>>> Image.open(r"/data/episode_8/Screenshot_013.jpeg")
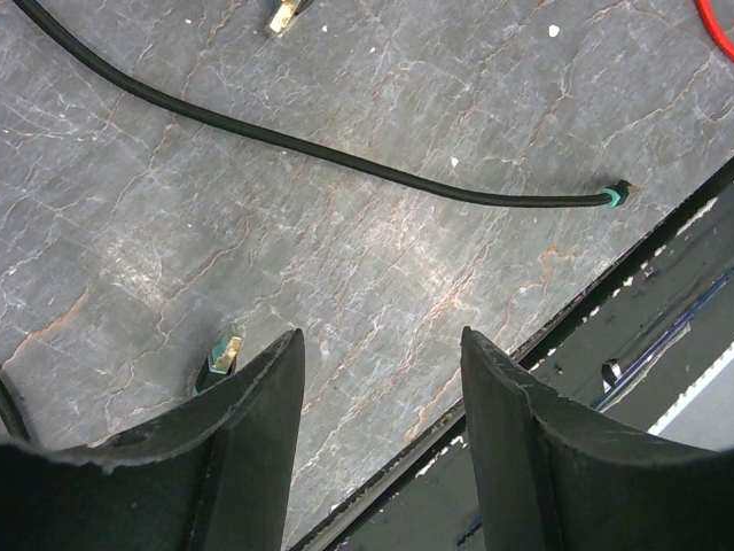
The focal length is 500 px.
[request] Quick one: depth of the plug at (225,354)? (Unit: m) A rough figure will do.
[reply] 0.24
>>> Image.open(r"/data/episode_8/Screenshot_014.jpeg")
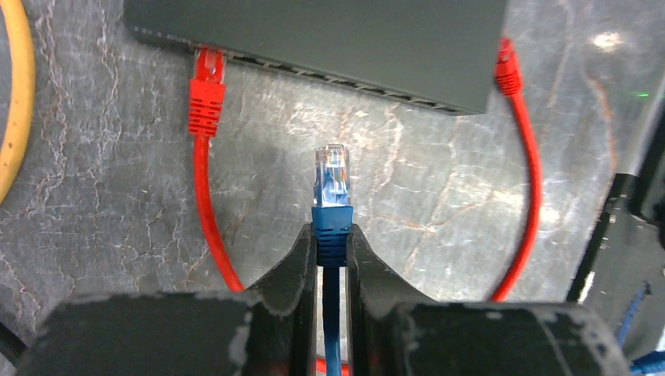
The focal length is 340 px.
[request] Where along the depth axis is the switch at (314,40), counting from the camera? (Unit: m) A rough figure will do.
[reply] 0.14
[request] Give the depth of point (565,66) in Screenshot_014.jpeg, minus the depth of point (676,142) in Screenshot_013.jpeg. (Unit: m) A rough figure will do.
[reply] -0.11
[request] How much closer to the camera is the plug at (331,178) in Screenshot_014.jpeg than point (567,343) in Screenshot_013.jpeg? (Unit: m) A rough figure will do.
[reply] 0.21
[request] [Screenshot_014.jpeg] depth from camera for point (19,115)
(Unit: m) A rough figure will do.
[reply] 0.12
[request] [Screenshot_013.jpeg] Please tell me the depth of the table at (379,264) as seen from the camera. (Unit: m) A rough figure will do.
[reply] 0.28
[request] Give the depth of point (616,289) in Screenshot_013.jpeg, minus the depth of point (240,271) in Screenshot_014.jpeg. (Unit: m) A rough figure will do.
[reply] 0.17
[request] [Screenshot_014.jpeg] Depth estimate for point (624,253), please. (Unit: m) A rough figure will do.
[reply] 0.26
